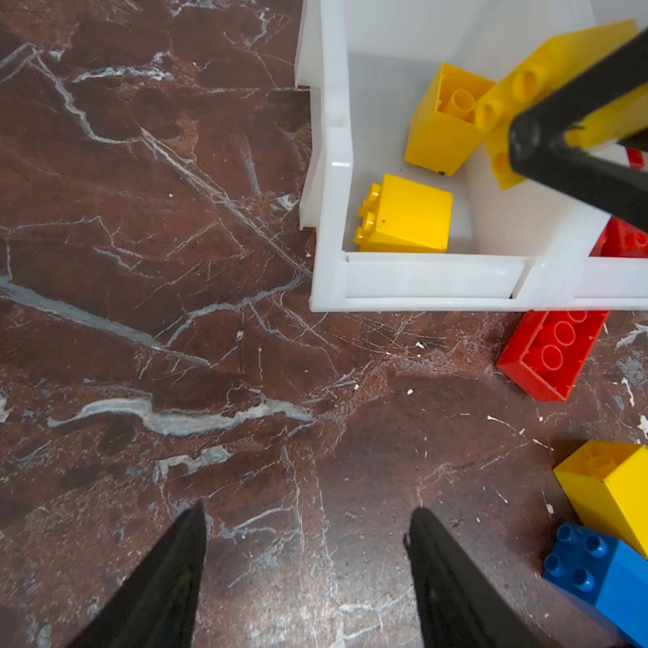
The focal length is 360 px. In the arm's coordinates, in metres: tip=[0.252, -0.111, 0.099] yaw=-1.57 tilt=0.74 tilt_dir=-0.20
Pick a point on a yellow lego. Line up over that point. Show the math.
Yellow lego: pixel (612, 480)
Where the gripper would land: (274, 478)
Offset right in the image ≈ 0.161 m
Offset up in the image ≈ -0.001 m
Image right, in the arm's axes = (cos(yaw), sin(yaw)) = (cos(-1.57), sin(-1.57)) = (0.001, -1.000)
Image up, in the arm's axes = (-sin(yaw), cos(yaw)) = (1.000, 0.001)
Move = offset right * image right + offset up * image up = 0.161 * (0.001, -1.000) + (-0.001) * (1.000, 0.001) = (-0.001, -0.161) m
Goal = tip + move = (0.252, -0.111) + (-0.001, -0.161) = (0.251, -0.272) m
Distance to move = sqrt((-0.001)^2 + (-0.161)^2) = 0.161 m
Already lined up (within 0.02 m)? 0.161 >= 0.02, so no
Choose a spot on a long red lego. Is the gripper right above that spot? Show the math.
Long red lego: pixel (547, 352)
Where the gripper would land: (274, 478)
Offset right in the image ≈ 0.148 m
Offset up in the image ≈ 0.059 m
Image right, in the arm's axes = (cos(yaw), sin(yaw)) = (cos(-1.57), sin(-1.57)) = (0.001, -1.000)
Image up, in the arm's axes = (-sin(yaw), cos(yaw)) = (1.000, 0.001)
Move = offset right * image right + offset up * image up = 0.148 * (0.001, -1.000) + 0.059 * (1.000, 0.001) = (0.059, -0.148) m
Goal = tip + move = (0.252, -0.111) + (0.059, -0.148) = (0.311, -0.259) m
Distance to move = sqrt(0.059^2 + (-0.148)^2) = 0.159 m
Lined up (within 0.02 m)? 0.159 >= 0.02, so no
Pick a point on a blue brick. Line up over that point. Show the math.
Blue brick: pixel (616, 586)
Where the gripper would land: (274, 478)
Offset right in the image ≈ 0.154 m
Offset up in the image ≈ -0.044 m
Image right, in the arm's axes = (cos(yaw), sin(yaw)) = (cos(-1.57), sin(-1.57)) = (0.001, -1.000)
Image up, in the arm's axes = (-sin(yaw), cos(yaw)) = (1.000, 0.001)
Move = offset right * image right + offset up * image up = 0.154 * (0.001, -1.000) + (-0.044) * (1.000, 0.001) = (-0.044, -0.154) m
Goal = tip + move = (0.252, -0.111) + (-0.044, -0.154) = (0.208, -0.265) m
Distance to move = sqrt((-0.044)^2 + (-0.154)^2) = 0.160 m
Already lined up (within 0.02 m)? 0.160 >= 0.02, so no
